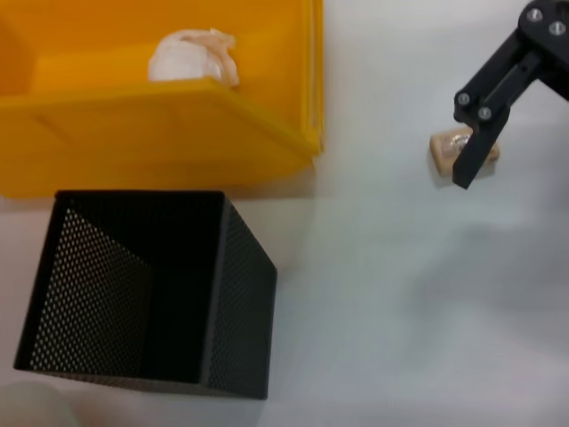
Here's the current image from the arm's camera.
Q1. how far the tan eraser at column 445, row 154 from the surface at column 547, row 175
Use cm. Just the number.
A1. 5.6

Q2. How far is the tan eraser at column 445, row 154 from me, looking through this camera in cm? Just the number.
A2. 30.4

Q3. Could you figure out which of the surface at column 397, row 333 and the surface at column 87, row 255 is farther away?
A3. surface at column 397, row 333

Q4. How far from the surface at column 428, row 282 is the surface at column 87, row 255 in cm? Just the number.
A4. 17.3

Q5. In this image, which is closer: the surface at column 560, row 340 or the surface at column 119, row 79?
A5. surface at column 560, row 340

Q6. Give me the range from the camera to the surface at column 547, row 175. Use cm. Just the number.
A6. 30.2

